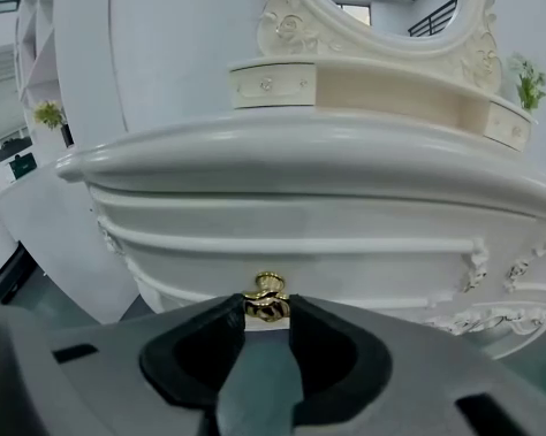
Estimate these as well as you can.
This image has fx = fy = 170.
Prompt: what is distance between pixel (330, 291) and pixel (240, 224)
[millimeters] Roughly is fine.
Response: Roughly 84 millimeters.

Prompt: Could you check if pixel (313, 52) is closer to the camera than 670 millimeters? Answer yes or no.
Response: Yes.

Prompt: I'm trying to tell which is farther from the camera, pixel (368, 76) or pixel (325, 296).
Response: Pixel (368, 76).

